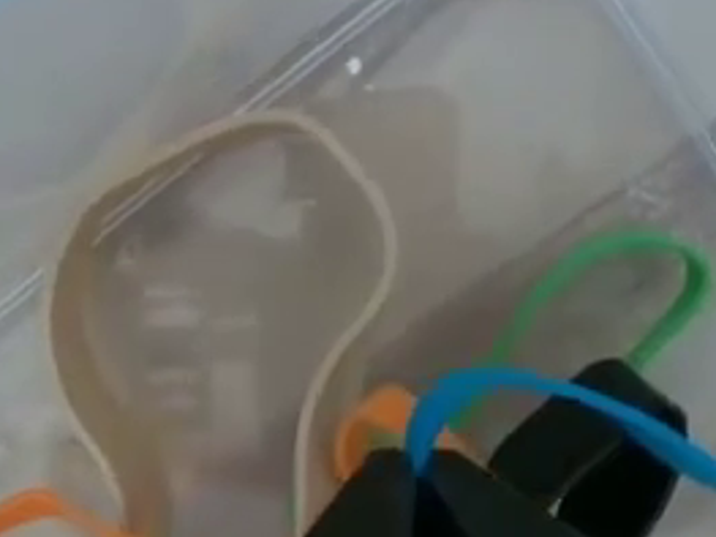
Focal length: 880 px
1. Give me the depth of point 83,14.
Approximately 0.139 m.
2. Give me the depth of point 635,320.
Approximately 0.146 m.
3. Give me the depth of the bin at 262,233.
Approximately 0.144 m.
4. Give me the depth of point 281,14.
Approximately 0.139 m.
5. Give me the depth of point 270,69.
Approximately 0.140 m.
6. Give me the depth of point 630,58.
Approximately 0.140 m.
